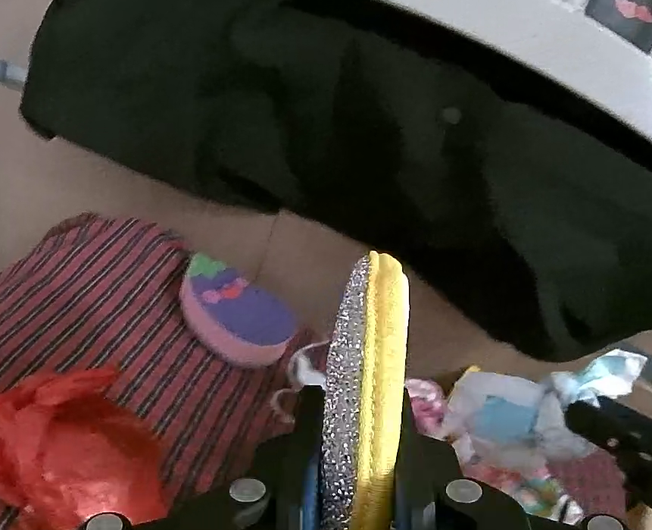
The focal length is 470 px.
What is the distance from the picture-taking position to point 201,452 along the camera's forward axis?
27.9cm

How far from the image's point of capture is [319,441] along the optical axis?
0.307ft

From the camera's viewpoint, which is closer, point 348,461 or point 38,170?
point 348,461

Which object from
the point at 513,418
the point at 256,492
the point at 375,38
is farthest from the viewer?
the point at 375,38

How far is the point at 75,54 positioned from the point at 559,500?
52.6 centimetres

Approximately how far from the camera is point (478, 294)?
13.33 inches

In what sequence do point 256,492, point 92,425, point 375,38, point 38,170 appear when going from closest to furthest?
point 256,492, point 92,425, point 375,38, point 38,170

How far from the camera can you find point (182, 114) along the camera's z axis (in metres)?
0.347

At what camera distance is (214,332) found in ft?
1.131

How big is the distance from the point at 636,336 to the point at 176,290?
410 mm

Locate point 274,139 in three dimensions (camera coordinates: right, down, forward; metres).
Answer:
(-0.040, -0.097, 0.352)

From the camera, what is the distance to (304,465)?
0.083 meters

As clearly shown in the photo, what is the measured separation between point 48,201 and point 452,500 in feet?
1.754

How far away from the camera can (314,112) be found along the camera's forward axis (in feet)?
1.094

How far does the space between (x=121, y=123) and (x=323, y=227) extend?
0.637 ft

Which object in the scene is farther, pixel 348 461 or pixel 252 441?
pixel 252 441

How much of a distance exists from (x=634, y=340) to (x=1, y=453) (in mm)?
476

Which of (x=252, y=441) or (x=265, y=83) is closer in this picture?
(x=252, y=441)

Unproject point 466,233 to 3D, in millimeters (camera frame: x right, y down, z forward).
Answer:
(97, -22, 312)

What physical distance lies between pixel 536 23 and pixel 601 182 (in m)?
0.121

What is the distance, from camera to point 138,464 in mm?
202

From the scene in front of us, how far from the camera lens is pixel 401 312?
0.101 meters

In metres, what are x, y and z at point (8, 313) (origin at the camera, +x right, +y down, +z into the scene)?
(-0.242, 0.035, 0.293)
